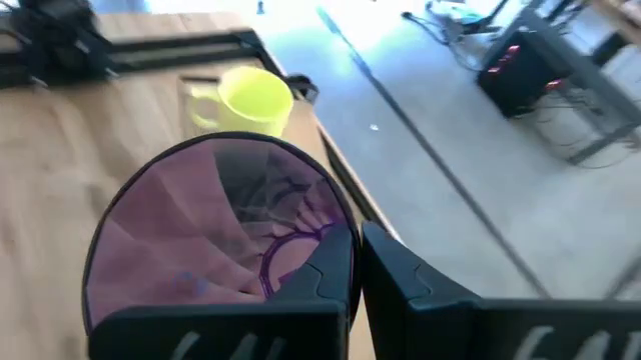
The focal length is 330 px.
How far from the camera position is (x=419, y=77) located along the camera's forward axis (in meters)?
2.538

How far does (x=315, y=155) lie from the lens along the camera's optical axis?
1.603 ft

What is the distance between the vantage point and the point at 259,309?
35 mm

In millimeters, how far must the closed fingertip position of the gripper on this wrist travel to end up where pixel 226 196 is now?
53

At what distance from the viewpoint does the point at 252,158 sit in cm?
12.2

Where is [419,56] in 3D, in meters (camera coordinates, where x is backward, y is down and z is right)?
(-2.704, -1.043, 0.765)

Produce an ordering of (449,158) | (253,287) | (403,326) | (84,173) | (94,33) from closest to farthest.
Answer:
(403,326), (253,287), (84,173), (94,33), (449,158)

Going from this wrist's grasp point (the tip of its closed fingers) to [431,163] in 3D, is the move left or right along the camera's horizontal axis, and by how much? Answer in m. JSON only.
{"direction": "right", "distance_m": 0.645}

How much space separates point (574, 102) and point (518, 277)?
6.016 feet

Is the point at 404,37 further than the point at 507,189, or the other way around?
the point at 404,37

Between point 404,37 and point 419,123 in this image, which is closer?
point 419,123

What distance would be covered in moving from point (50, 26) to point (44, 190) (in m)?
0.260

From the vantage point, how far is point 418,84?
97.72 inches

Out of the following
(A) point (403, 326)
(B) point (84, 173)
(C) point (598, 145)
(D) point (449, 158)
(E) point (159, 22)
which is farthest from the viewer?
(C) point (598, 145)

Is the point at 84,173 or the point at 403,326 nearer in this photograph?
the point at 403,326

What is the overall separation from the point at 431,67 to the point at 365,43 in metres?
0.593

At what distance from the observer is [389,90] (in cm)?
231.5

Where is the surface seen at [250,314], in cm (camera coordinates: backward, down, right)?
(-3.5, 1.4, -0.8)

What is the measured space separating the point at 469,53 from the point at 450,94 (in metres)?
0.747

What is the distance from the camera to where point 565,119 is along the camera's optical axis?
2.951 metres

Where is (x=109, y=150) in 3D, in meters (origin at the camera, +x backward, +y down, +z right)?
(-0.537, -0.051, -0.363)

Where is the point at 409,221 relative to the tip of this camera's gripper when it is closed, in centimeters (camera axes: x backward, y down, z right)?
(-164.5, 19.8, 43.0)

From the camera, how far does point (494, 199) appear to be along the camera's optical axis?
208.3 cm

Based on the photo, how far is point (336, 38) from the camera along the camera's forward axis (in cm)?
244.6

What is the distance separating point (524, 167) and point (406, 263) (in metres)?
2.719

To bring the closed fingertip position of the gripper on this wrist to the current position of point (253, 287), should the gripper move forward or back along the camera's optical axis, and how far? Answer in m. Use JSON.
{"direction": "forward", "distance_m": 0.019}

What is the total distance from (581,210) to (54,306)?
2.918 m
